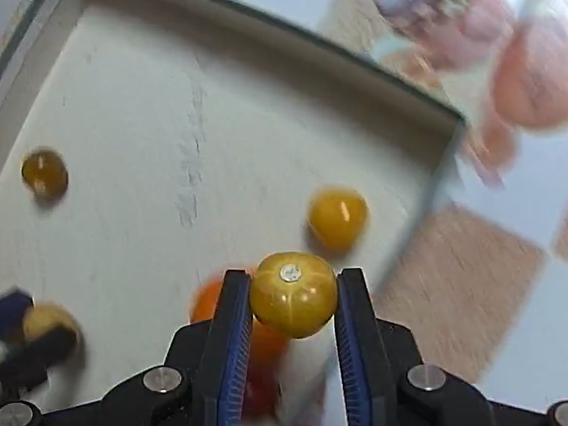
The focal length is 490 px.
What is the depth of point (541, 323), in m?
0.166
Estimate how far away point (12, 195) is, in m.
0.242
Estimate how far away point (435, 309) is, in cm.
17.9
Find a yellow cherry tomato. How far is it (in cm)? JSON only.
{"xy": [295, 285], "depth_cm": 11.5}
